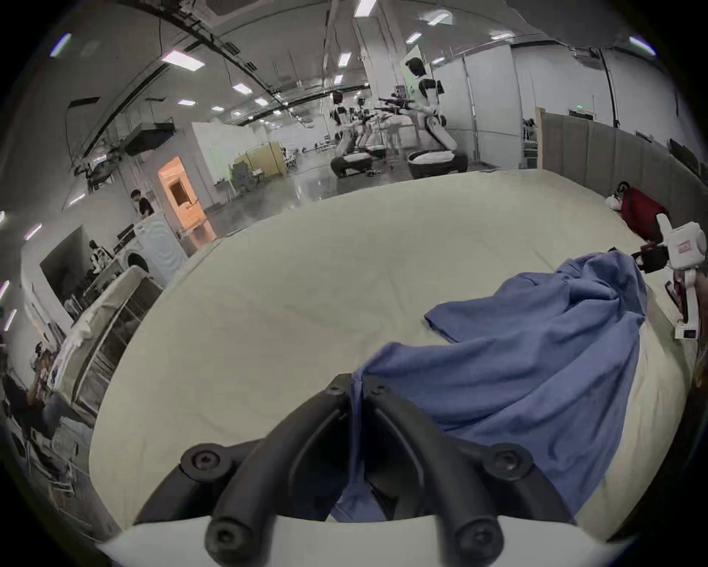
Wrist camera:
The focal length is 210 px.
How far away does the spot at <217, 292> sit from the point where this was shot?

About 48.4 centimetres.

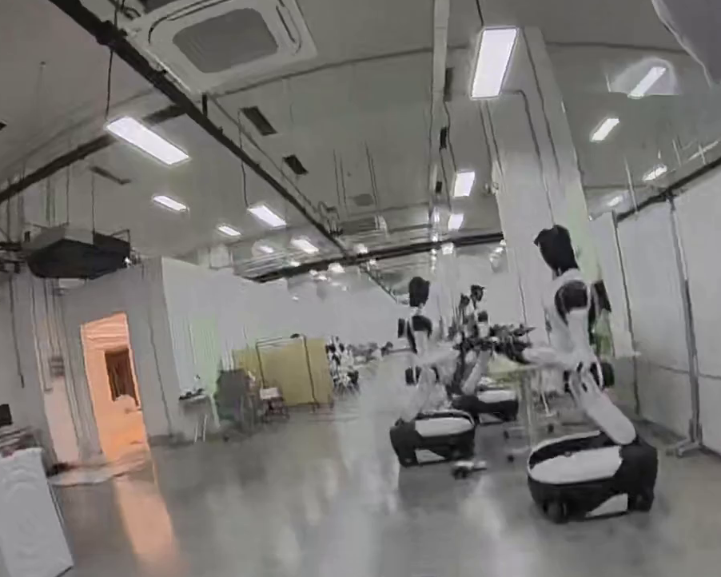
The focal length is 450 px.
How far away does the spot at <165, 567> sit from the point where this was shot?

About 227.0 centimetres.

